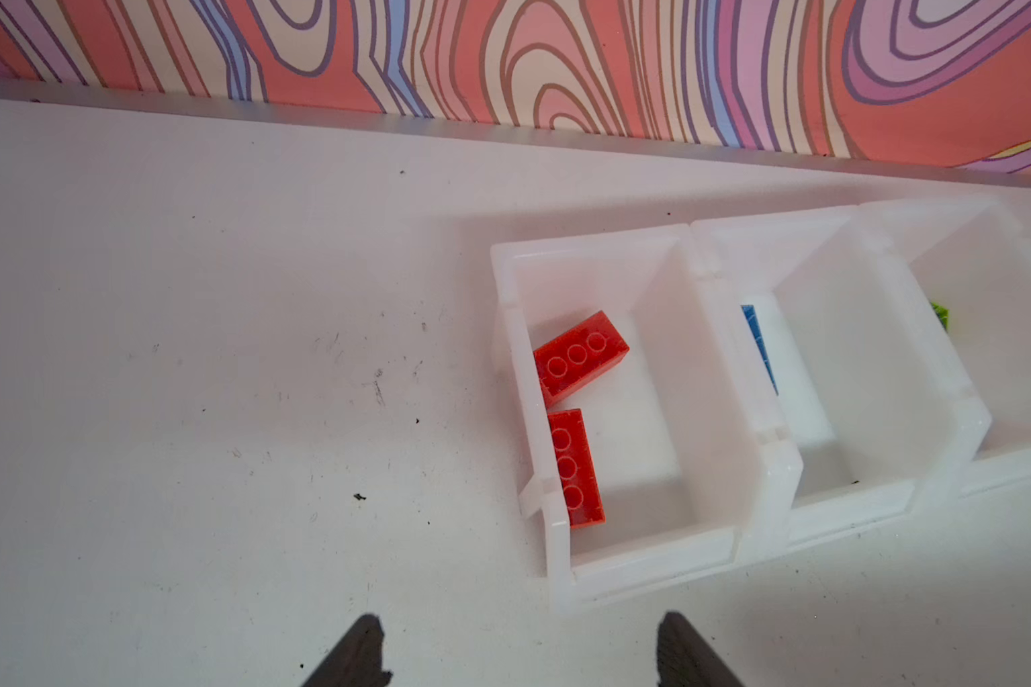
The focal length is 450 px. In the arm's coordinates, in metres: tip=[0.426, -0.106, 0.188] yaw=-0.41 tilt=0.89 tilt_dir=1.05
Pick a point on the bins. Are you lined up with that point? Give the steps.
Bins: pixel (592, 245)
Going straight down, the gripper lands at: (472, 619)
Gap right in the image: about 0.057 m
Gap up in the image: about 0.180 m
Image right, in the arm's axes = (cos(yaw), sin(yaw)) = (cos(-0.41), sin(-0.41)) = (0.917, -0.399)
Image up, in the arm's axes = (-sin(yaw), cos(yaw)) = (0.399, 0.917)
Move = gap right * image right + gap up * image up = 0.057 * (0.917, -0.399) + 0.180 * (0.399, 0.917) = (0.124, 0.142) m
Goal = tip + move = (0.426, -0.106) + (0.124, 0.142) = (0.550, 0.036) m
Length of the move = sqrt(0.124^2 + 0.142^2) = 0.189 m
Lined up (within 0.02 m)? 0.189 >= 0.02, so no
